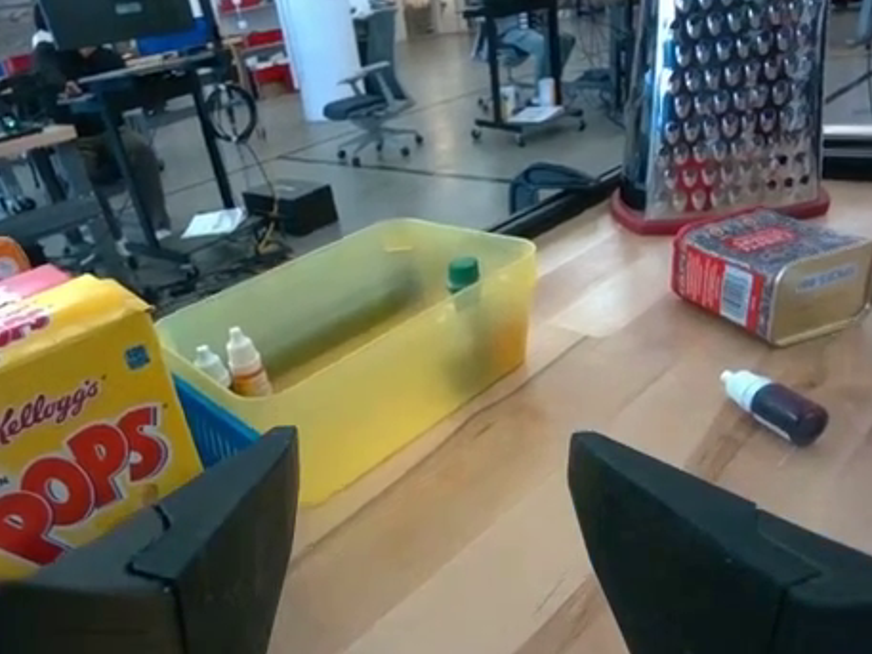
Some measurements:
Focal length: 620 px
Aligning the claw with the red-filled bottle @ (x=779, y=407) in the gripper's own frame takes 0.161 meters right and 0.059 meters down.
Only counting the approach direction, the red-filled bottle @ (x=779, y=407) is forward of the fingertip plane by 0.143 meters.
